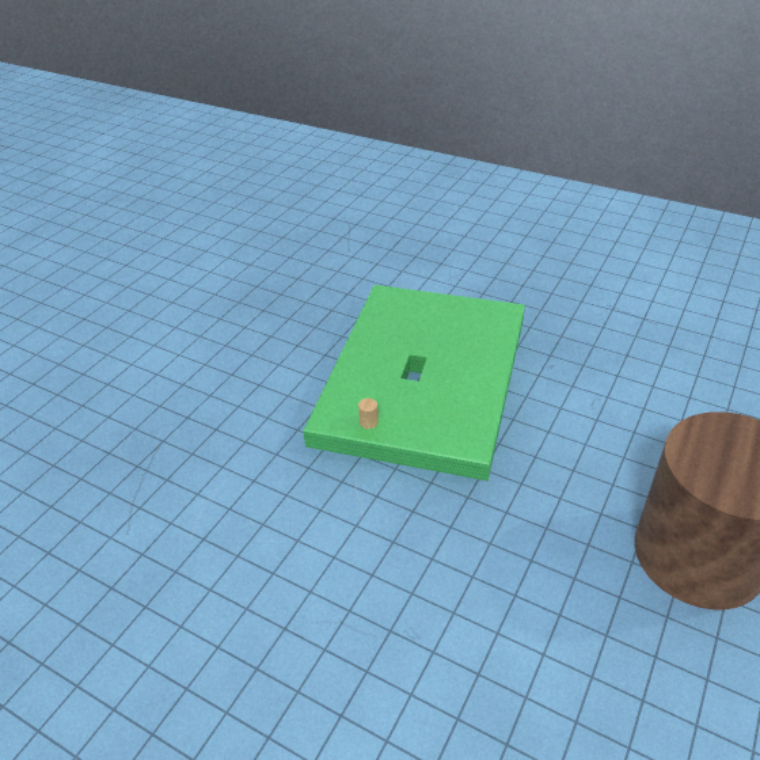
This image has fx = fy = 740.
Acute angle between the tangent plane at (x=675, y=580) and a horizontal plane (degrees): 90°
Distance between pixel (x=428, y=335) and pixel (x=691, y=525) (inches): 5.1 inches
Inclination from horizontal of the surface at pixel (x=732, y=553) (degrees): 90°
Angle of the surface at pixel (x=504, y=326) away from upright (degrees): 90°
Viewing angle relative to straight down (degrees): 48°
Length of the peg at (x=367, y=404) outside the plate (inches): 0.3 inches
